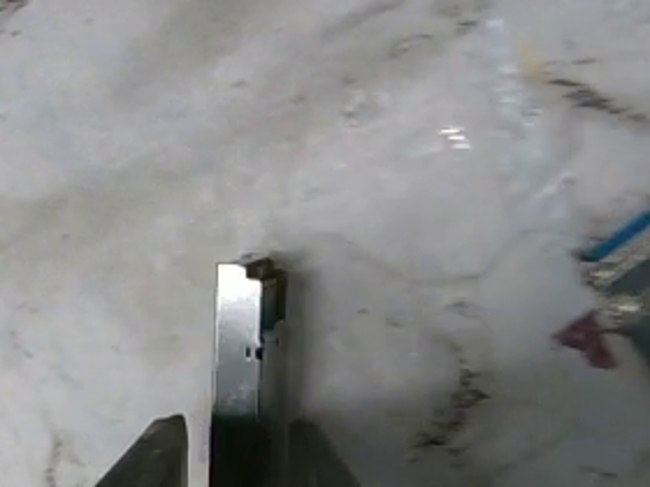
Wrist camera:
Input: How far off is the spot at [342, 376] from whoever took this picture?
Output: about 148 mm
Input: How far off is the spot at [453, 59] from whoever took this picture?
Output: about 138 mm
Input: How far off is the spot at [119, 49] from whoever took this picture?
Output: about 156 mm
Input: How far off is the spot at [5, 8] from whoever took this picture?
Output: about 162 mm
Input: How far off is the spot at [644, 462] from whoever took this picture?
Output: about 134 mm
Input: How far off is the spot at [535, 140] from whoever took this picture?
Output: about 135 mm
